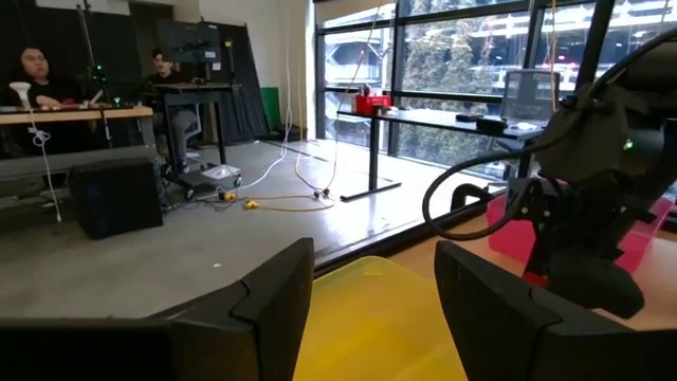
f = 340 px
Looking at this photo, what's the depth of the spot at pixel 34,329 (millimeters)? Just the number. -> 35
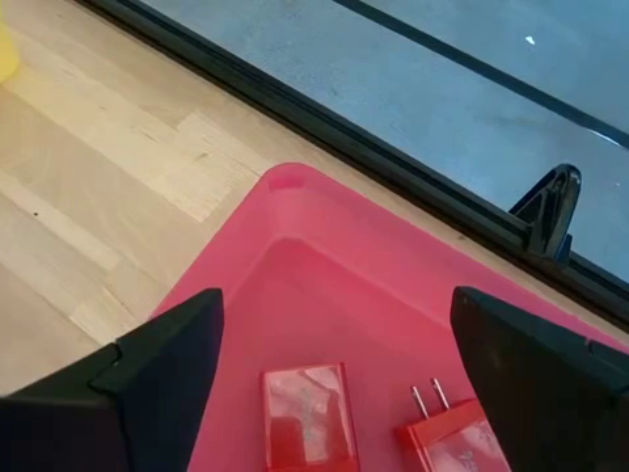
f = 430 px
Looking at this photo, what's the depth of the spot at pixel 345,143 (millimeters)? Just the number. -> 302
